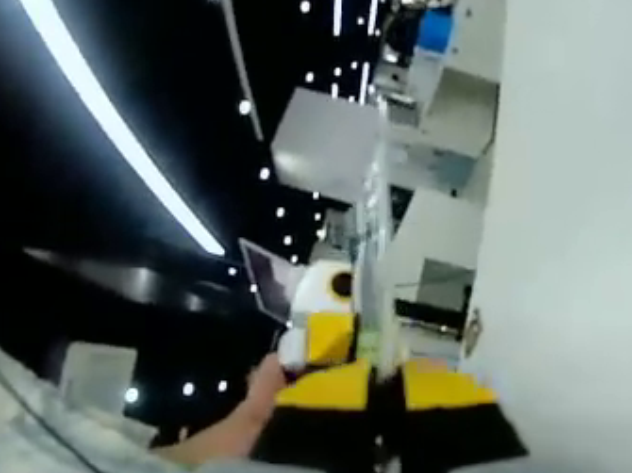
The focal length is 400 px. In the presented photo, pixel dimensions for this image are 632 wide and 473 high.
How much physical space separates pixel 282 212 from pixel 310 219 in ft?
1.606

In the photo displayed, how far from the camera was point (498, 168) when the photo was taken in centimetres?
64.2

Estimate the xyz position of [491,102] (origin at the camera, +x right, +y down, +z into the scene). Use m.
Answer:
(1.688, -1.297, 3.416)

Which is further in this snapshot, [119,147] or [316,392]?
[119,147]

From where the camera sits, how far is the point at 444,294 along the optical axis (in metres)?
2.203

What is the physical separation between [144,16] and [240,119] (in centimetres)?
199.4

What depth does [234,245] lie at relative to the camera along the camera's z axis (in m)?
5.029

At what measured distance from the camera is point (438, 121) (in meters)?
3.511

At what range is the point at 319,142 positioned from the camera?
191.10 inches

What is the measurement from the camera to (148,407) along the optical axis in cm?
374.6

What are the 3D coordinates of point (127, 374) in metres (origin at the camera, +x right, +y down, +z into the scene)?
(-1.534, 1.116, 2.774)

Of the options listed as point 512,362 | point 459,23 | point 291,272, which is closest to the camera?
point 512,362

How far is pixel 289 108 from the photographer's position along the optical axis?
501.5 centimetres

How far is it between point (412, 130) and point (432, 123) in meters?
0.322

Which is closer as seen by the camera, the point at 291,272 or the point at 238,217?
the point at 291,272

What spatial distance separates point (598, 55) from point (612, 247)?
0.222 meters

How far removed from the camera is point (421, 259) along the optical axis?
204.5 cm

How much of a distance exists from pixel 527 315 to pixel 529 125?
1.011 feet

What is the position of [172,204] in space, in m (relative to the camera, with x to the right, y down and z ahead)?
(-1.143, -0.226, 2.990)

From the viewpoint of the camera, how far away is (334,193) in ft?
16.965

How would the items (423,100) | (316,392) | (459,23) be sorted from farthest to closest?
1. (423,100)
2. (459,23)
3. (316,392)

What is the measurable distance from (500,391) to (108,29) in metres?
2.820
